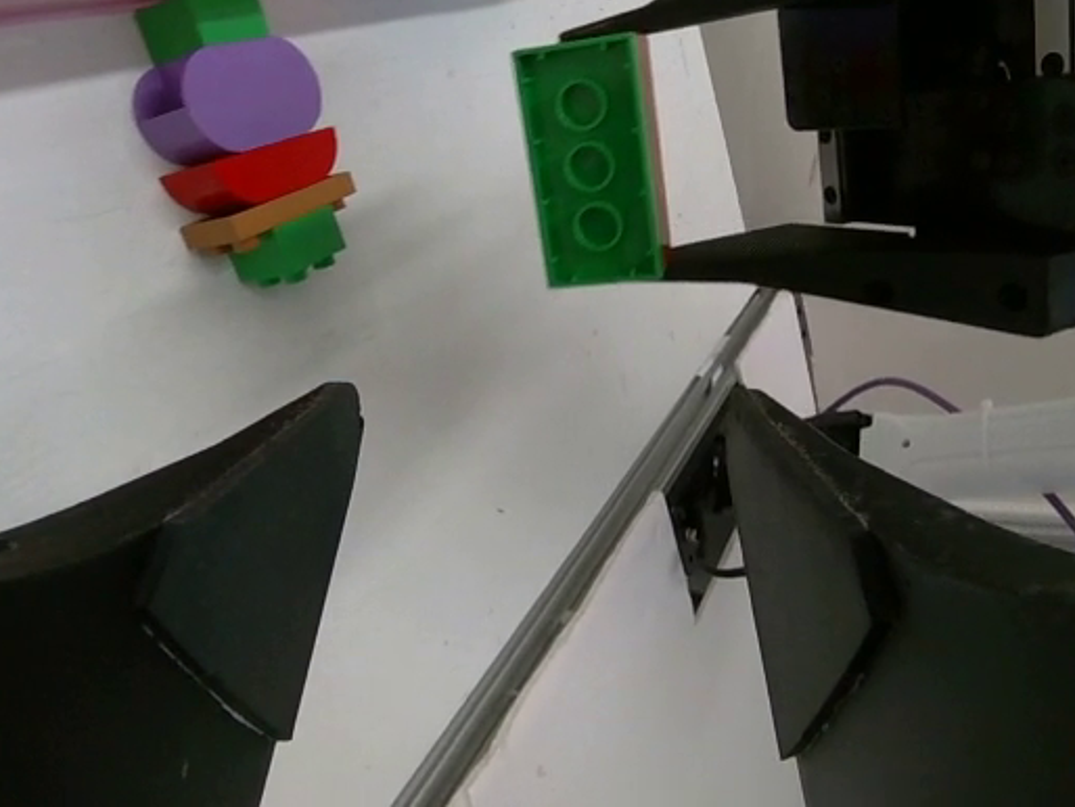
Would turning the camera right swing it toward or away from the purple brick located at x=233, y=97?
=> Away from.
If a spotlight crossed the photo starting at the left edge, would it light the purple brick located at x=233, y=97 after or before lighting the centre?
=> Before.
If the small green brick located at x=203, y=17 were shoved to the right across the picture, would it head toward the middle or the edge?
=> The middle.
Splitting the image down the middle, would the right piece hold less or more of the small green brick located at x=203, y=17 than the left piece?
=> Less.
